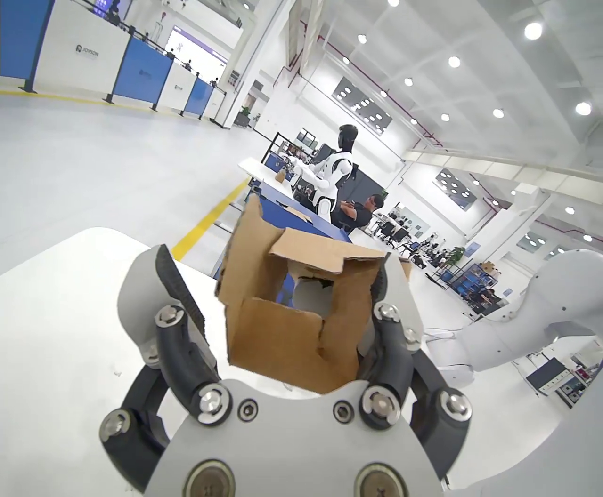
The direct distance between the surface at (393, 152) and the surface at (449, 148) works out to 8.1ft.
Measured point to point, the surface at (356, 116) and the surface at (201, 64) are 16.7ft apart.
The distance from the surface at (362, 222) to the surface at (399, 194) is 18.7ft.
